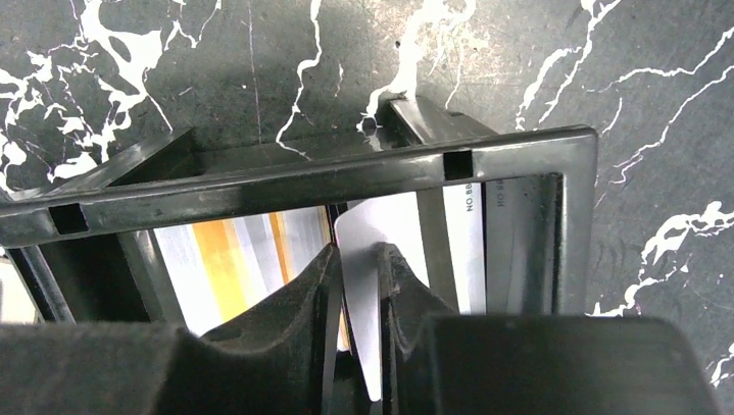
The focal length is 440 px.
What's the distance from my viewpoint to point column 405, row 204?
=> 15.1 centimetres.
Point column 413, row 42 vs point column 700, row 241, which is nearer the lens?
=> Point column 413, row 42.
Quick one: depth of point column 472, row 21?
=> 16.5 centimetres.
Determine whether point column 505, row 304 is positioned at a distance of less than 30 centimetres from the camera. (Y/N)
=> Y.
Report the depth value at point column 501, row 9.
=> 16.4 centimetres.
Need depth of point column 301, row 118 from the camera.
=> 17.3 centimetres.
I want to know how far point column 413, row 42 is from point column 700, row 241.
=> 17.1 centimetres.
